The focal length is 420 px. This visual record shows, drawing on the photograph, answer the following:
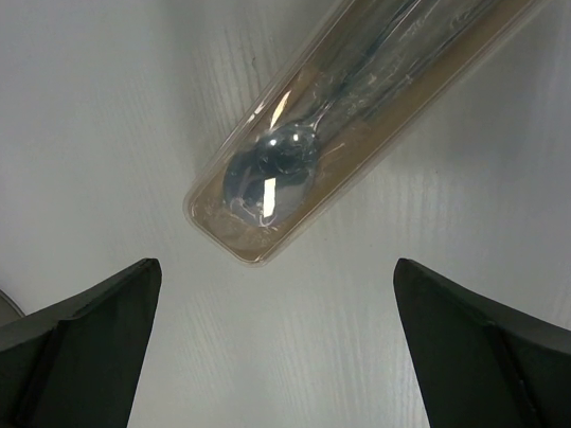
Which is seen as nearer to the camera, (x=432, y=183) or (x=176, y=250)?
(x=432, y=183)

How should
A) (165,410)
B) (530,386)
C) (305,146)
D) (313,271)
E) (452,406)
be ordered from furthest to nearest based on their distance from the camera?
(165,410) > (313,271) > (305,146) > (452,406) > (530,386)

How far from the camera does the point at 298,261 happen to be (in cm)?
22.0

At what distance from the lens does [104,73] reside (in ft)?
0.64

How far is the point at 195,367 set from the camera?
28.5cm

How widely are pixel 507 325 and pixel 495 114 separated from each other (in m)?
0.11

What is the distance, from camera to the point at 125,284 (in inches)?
4.63

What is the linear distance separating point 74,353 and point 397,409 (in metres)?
0.23

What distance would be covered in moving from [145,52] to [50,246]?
149 mm

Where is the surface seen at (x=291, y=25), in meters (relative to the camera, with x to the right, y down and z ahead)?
(0.003, -0.075, 0.166)

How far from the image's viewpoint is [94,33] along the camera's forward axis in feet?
0.61

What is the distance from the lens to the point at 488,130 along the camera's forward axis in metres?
0.17

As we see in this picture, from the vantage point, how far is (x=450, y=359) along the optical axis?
102mm

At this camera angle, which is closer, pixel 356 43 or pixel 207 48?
pixel 356 43

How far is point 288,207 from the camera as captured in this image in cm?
18.0

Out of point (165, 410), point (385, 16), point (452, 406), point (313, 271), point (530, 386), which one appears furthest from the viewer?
point (165, 410)

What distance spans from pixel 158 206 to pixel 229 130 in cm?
6.3

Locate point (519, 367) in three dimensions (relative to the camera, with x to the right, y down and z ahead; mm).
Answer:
(42, 27, 74)

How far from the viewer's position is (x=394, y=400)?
25.5 centimetres

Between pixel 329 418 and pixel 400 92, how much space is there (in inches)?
8.68

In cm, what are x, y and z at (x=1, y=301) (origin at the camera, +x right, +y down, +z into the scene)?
(-20.8, 6.4, 29.8)

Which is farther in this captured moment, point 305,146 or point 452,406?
point 305,146

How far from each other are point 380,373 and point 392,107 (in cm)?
16.1
